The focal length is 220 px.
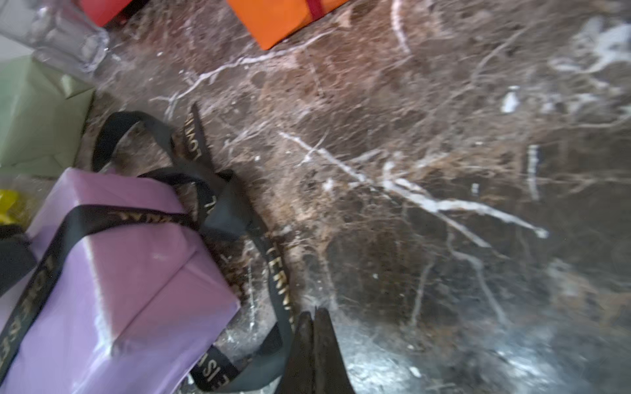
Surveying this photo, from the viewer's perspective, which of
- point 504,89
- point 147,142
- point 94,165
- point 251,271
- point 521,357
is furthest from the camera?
point 94,165

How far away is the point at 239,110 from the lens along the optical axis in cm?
20.3

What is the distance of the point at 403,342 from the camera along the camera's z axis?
125 millimetres

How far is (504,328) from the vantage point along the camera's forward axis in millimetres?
109

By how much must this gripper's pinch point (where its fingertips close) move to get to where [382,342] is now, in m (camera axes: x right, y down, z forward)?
(0.039, 0.030, 0.033)

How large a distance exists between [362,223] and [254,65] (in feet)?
0.549

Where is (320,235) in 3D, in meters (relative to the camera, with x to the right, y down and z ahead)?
(0.005, 0.026, 0.154)

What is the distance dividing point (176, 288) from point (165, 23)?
31.1cm

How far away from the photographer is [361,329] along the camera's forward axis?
0.134 meters

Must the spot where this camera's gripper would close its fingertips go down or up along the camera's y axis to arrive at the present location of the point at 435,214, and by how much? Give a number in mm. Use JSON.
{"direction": "up", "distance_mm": 40}

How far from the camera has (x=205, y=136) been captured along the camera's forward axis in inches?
8.47

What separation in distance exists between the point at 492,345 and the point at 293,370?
10.8 cm

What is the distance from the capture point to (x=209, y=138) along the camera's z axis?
21.3cm

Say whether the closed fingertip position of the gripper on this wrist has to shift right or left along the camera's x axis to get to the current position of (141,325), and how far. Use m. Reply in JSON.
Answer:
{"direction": "left", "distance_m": 0.084}

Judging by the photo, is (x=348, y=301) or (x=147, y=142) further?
(x=147, y=142)

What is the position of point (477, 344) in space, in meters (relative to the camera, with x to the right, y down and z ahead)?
(0.083, 0.071, 0.112)

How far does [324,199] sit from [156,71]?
0.268 m

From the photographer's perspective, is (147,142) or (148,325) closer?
(148,325)

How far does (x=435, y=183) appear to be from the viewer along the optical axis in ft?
0.432

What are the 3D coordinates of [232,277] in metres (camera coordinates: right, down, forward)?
(-0.065, 0.061, 0.176)

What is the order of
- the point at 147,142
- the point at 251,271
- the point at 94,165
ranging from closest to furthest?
the point at 251,271 → the point at 147,142 → the point at 94,165

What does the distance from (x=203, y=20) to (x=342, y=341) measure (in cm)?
32.3

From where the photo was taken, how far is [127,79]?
291mm

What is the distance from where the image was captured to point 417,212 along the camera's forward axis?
133 millimetres

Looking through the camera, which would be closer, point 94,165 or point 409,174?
point 409,174

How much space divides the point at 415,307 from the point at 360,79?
5.71 inches

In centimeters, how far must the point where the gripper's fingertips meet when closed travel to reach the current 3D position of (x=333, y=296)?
5.1
